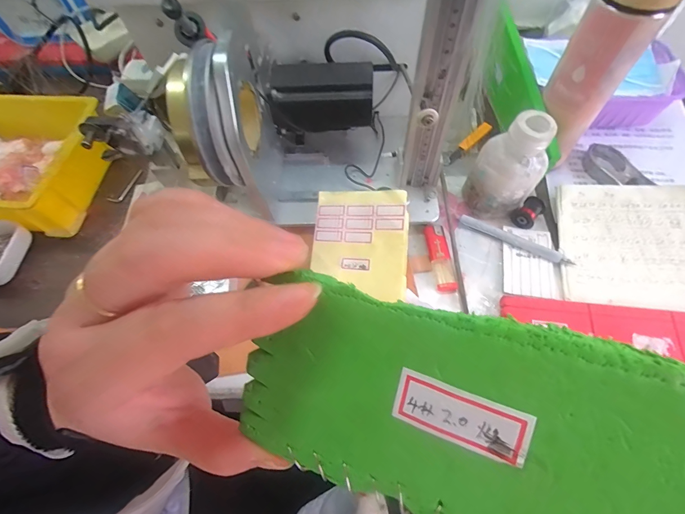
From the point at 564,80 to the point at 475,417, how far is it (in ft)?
1.300

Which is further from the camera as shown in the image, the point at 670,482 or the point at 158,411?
the point at 158,411

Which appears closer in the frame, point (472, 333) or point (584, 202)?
point (472, 333)

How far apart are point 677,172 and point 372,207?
1.348 feet

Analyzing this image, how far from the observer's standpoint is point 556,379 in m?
0.083

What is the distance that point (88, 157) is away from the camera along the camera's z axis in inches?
14.95

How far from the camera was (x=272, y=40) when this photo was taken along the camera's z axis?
1.241ft

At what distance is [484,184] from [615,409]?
1.135 ft

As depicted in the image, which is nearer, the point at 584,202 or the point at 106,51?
the point at 584,202

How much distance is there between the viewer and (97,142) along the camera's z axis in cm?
36.3

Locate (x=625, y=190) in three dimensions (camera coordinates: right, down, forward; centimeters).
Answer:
(33.1, -7.8, 40.4)

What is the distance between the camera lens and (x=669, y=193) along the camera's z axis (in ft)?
1.285

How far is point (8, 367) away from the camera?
0.172 metres

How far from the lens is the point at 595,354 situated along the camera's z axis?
0.262 feet

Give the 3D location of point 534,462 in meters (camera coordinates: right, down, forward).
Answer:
(0.047, 0.051, 0.085)

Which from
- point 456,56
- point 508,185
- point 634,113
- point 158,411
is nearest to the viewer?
point 158,411

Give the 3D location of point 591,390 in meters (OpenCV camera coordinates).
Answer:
(0.058, 0.031, 0.080)

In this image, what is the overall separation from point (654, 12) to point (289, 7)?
332mm

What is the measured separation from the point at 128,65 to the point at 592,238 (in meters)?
0.760

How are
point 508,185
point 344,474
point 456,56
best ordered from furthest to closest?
point 508,185
point 456,56
point 344,474

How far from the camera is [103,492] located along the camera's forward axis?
0.261m

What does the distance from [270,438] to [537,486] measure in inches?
3.17

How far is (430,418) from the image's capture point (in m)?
0.095
